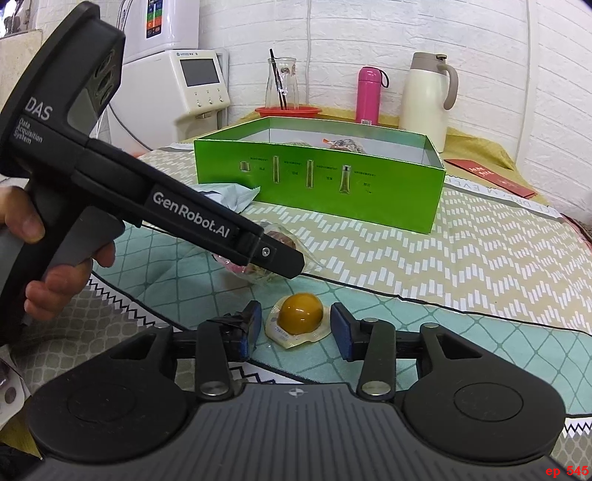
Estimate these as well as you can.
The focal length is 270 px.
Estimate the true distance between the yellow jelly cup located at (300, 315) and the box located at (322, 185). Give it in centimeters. 15.8
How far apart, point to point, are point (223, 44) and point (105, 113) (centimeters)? 54.1
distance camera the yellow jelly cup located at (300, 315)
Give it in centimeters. 14.3
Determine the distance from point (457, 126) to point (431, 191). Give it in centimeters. 58.9
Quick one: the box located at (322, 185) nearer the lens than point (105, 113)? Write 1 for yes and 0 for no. 1
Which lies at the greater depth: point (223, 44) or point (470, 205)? point (223, 44)
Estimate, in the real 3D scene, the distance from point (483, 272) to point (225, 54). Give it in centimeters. 96.1
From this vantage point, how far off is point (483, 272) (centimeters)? 20.0
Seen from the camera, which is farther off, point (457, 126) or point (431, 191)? point (457, 126)
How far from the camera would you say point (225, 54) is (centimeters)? 76.5
